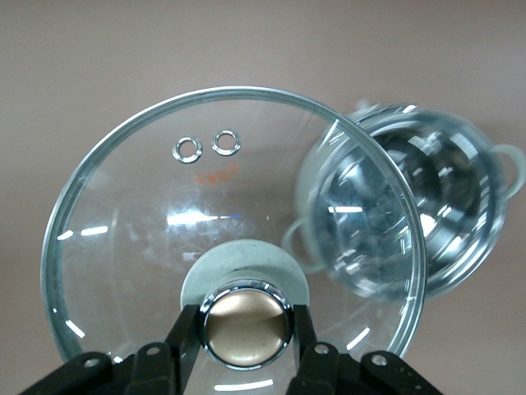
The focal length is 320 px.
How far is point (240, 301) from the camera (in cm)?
14.8
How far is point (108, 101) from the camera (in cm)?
47.0
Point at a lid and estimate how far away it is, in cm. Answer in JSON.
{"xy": [145, 197], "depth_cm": 20.8}
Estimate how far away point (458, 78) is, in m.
0.477
